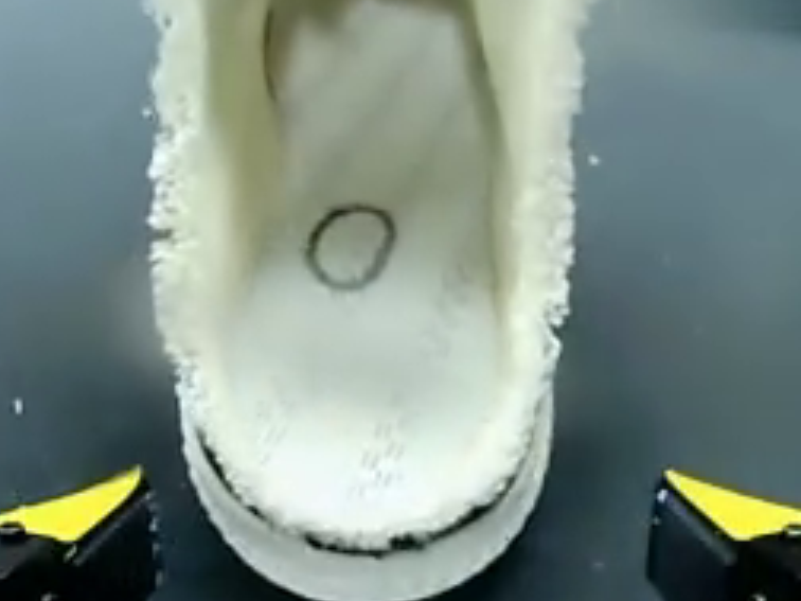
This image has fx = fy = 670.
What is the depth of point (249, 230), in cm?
16.1
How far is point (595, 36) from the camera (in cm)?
29.2
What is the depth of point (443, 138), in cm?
21.1
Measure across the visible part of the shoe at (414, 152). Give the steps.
Physical size ≈ 7.7 cm
Endpoints: (155, 163), (568, 147)
Size in pixels = √((568 - 155)² + (163 - 147)²) = 413 px
